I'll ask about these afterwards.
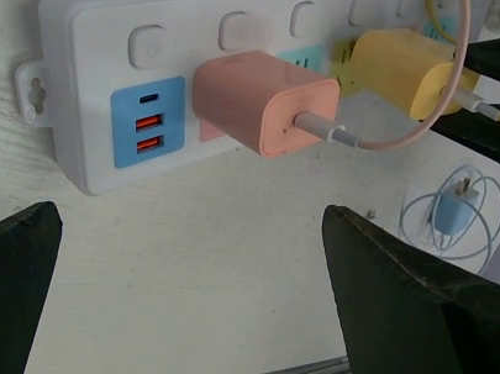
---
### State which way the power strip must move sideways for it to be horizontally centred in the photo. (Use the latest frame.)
Right

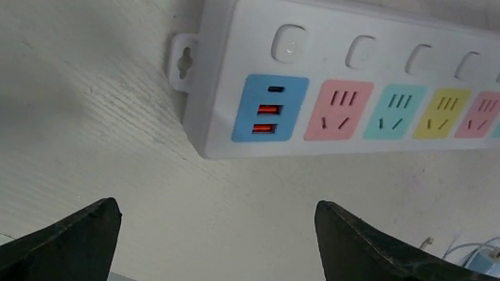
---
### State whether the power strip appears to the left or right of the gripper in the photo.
Right

